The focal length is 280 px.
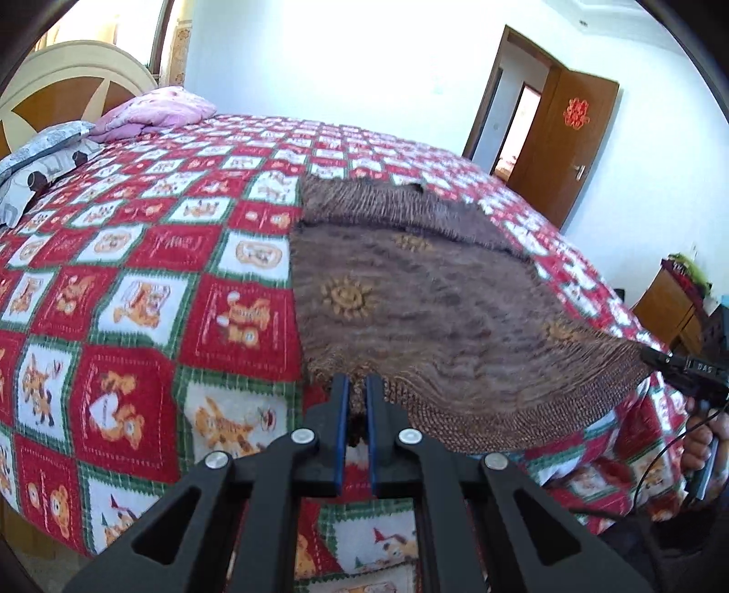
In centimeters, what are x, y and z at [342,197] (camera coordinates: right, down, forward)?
(-2.1, -16.9, 39.7)

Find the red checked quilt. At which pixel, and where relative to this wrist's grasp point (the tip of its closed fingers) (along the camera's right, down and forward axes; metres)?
[137, 292], offset (-0.187, -0.050, 0.053)

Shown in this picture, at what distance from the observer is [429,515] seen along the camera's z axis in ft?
0.150

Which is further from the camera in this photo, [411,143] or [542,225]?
[411,143]

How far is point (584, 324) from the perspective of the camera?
0.321m

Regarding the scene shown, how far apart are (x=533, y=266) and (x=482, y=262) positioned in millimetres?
128

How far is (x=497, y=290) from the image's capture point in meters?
0.314

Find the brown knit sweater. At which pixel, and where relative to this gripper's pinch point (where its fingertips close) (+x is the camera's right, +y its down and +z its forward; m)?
[433,301], offset (0.077, -0.043, 0.137)

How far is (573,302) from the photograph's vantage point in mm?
367

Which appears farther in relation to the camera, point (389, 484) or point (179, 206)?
point (179, 206)

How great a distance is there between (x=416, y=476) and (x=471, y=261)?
0.334 m

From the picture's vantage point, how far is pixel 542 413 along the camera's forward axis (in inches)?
7.81

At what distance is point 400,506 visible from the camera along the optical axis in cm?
13.5

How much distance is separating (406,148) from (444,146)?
54.34 inches

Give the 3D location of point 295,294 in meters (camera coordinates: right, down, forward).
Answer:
(-0.052, -0.013, 0.236)

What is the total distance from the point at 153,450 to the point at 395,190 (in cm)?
52.4

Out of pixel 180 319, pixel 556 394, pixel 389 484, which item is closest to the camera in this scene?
pixel 389 484

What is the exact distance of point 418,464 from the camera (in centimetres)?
6.5

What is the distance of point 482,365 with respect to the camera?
22.5cm
